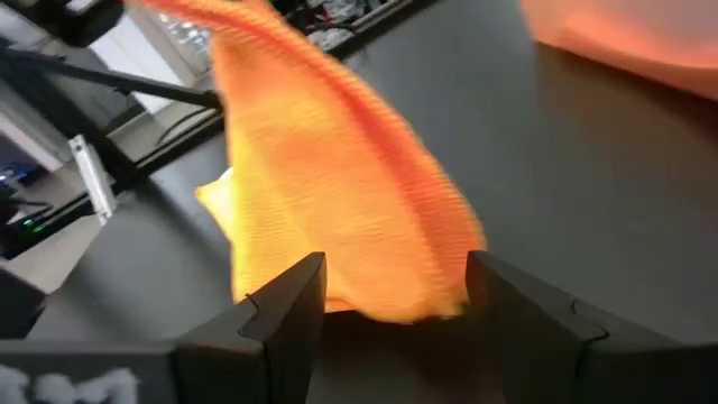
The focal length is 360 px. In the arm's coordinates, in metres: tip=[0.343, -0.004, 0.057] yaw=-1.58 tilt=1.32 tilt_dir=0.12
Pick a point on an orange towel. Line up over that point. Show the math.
Orange towel: pixel (405, 235)
Where the gripper would land: (466, 370)
Error right in the picture: about 0.003 m
Error up in the picture: about 0.020 m
Picture right, in the arm's axes = (cos(yaw), sin(yaw)) = (cos(-1.58), sin(-1.58)) = (-0.009, -1.000)
Picture up, in the arm's axes = (-sin(yaw), cos(yaw)) = (1.000, -0.009)
Move = error right * picture right + error up * picture up = 0.003 * (-0.009, -1.000) + 0.020 * (1.000, -0.009) = (0.020, -0.003) m
Goal = tip + move = (0.343, -0.004) + (0.020, -0.003) = (0.363, -0.007) m
Length of the move = sqrt(0.020^2 + (-0.003)^2) = 0.02022 m
Lined up already (within 0.02 m)? 0.02022 >= 0.02, so no
